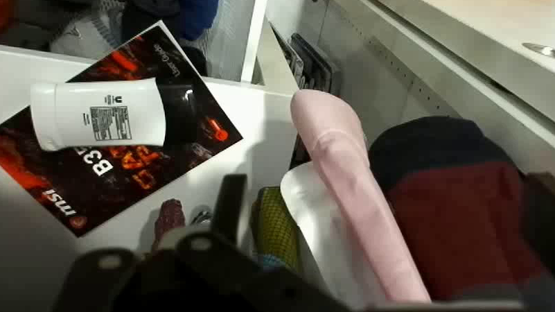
[request] Suppose a robot drags the dark booklet a little to the right. Relative to the image, is that toward the centre or away from the centre?
(A) toward the centre
(B) away from the centre
[reply] (A)
[request] Sliding the camera sideways to centre the dark booklet, which way should it move, left or right?
(A) right
(B) left
[reply] (B)
